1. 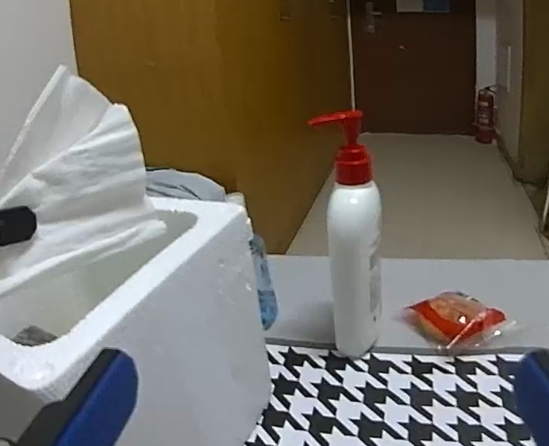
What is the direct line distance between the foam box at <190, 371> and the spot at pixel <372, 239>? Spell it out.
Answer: seventeen centimetres
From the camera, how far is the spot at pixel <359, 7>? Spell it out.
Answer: three hundred forty-one centimetres
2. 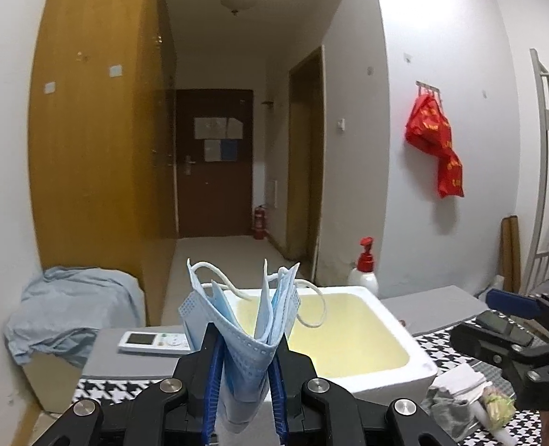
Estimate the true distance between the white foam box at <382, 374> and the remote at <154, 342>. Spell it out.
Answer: thirty-eight centimetres
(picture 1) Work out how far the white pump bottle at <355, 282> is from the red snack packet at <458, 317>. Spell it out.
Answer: ten centimetres
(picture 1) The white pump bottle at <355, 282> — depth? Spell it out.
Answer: thirty-four centimetres
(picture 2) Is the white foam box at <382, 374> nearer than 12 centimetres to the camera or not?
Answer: no
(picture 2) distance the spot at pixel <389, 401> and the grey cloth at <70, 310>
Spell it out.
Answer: one hundred seventeen centimetres
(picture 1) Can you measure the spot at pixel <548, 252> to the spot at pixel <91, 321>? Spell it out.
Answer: two hundred nine centimetres
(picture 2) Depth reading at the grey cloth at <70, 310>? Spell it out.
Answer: eighty-nine centimetres
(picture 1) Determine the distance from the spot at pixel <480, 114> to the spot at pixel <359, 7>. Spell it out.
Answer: one hundred thirty-two centimetres
